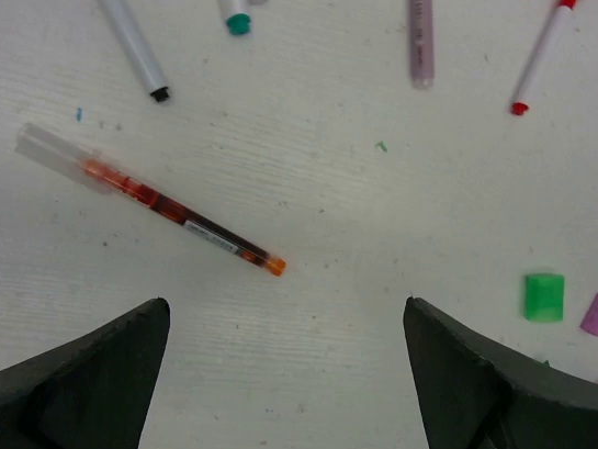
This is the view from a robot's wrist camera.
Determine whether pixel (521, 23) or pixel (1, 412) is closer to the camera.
pixel (1, 412)

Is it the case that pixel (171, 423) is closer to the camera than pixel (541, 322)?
yes

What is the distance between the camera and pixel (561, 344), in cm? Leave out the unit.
29.5

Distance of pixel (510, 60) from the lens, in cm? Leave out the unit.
26.7

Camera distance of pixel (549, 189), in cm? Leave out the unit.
28.2

